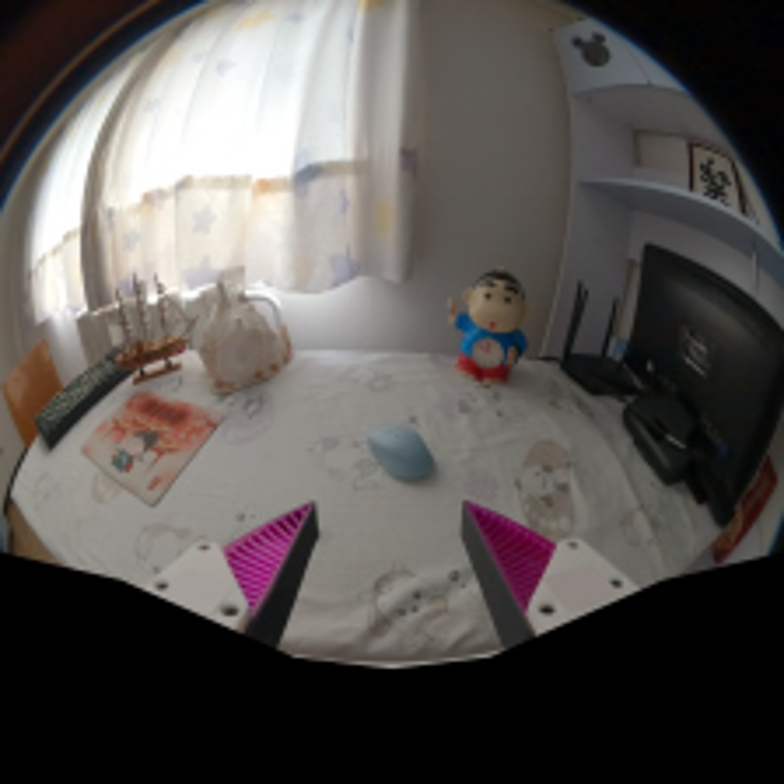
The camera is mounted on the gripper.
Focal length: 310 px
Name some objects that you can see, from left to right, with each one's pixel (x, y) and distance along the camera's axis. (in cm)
wooden model ship: [141, 344], 47.2 cm
orange illustrated book: [152, 439], 37.2 cm
white fabric bag: [239, 348], 48.6 cm
light blue computer mouse: [397, 449], 38.1 cm
cartoon boy figurine: [491, 348], 55.7 cm
black wireless router: [603, 376], 59.2 cm

